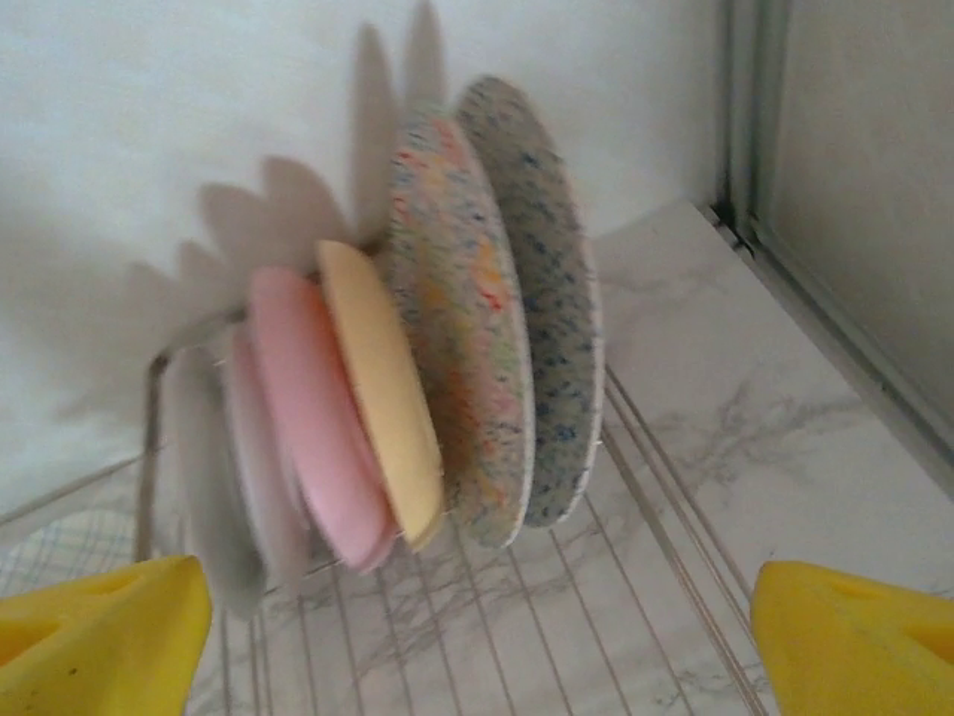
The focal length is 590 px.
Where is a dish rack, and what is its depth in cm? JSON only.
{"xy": [614, 610], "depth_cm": 36.1}
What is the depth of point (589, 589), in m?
0.372
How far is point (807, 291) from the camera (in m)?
0.471
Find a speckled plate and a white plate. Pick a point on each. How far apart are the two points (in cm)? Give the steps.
Speckled plate: at (452, 276), depth ≈ 33.4 cm
White plate: at (219, 536), depth ≈ 31.0 cm
Gap across the image ≈ 18.7 cm
Depth gap = 33.4 − 31.0 = 2.4 cm
Straight-line distance = √(gap across the image² + depth gap²) = √(18.7² + 2.4²) = 18.9 cm
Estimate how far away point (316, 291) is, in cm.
32.8
